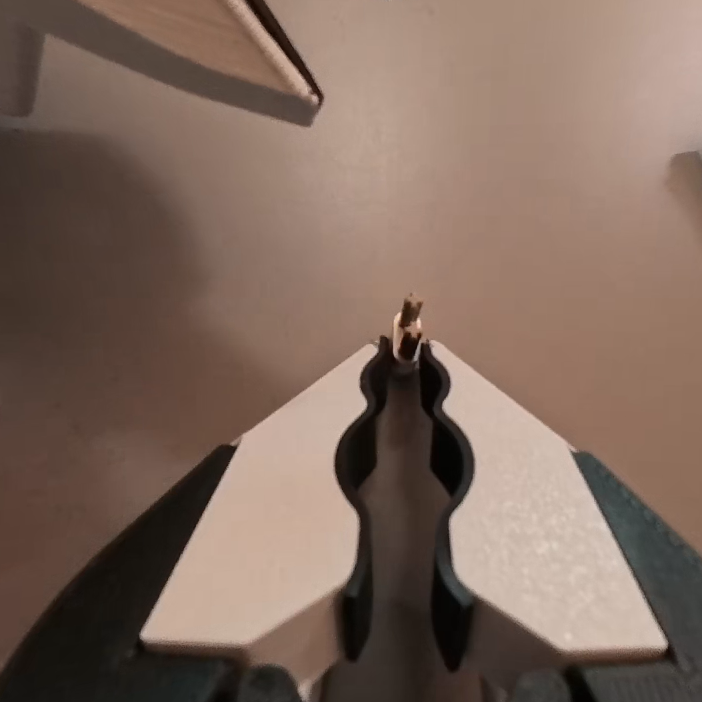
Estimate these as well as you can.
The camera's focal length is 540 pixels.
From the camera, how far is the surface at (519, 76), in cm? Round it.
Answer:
approx. 20 cm
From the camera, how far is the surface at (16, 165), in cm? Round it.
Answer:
approx. 17 cm
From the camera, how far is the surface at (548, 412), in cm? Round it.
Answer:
approx. 15 cm
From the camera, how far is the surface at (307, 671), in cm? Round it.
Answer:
approx. 7 cm
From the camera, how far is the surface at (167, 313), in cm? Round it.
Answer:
approx. 16 cm
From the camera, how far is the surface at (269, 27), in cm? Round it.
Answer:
approx. 8 cm
